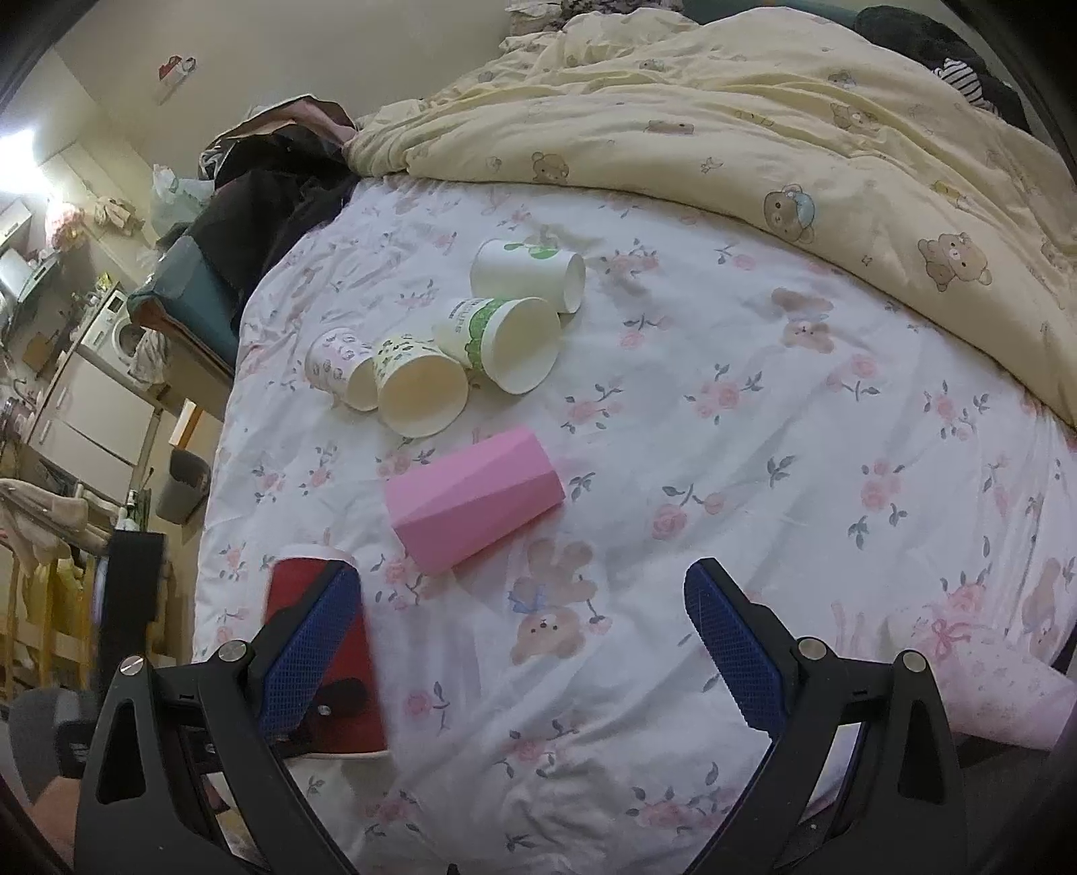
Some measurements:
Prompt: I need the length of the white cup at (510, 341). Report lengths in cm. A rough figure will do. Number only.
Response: 9

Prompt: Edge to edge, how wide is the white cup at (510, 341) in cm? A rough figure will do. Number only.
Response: 6

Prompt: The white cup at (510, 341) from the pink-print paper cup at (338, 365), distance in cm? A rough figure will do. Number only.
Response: 16

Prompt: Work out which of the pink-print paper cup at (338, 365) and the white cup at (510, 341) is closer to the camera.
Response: white cup

